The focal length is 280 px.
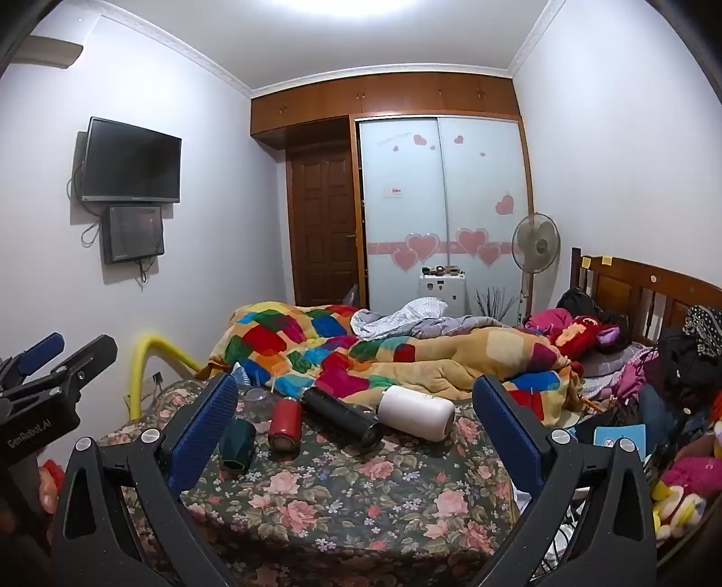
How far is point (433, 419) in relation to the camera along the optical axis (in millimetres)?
429

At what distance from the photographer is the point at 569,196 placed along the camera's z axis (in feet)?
4.310

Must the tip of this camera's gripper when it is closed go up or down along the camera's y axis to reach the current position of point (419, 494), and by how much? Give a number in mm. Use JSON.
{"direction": "down", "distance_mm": 262}

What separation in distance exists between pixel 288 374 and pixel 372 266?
159.9 cm

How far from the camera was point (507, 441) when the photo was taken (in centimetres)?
7.6

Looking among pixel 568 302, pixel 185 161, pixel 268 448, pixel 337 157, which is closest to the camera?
pixel 268 448

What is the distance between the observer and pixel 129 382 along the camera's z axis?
106.2cm

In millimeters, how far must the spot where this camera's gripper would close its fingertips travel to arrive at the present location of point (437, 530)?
335

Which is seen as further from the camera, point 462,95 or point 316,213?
point 316,213

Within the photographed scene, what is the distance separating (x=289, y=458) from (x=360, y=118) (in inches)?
95.91

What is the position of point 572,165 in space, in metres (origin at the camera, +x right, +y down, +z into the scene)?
(1.375, -0.827, 1.180)

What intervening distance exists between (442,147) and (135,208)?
2.236 metres

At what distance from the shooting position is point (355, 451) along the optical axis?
17.79 inches

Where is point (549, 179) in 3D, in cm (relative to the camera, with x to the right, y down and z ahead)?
(147.0, -89.0, 155.0)

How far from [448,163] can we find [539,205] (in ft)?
2.772

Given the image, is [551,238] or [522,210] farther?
[522,210]

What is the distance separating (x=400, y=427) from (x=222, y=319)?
1864mm

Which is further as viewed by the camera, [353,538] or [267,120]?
[267,120]

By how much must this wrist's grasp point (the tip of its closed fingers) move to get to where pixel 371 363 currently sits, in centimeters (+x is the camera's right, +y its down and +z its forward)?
(6.5, 18.7, 81.5)

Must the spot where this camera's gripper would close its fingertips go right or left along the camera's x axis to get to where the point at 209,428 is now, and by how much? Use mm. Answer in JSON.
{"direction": "left", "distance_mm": 53}

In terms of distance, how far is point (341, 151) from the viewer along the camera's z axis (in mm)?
2720

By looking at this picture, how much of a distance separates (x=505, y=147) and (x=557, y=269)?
1.121 metres

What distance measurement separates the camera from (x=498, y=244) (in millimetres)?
2074

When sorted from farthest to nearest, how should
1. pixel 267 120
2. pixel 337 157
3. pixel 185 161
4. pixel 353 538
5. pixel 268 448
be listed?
pixel 337 157 > pixel 267 120 > pixel 185 161 > pixel 268 448 > pixel 353 538

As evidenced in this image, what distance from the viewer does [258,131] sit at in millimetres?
2224

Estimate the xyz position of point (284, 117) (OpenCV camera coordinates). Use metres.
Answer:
(-0.631, -1.684, 2.149)

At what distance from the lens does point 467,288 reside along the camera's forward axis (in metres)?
2.206
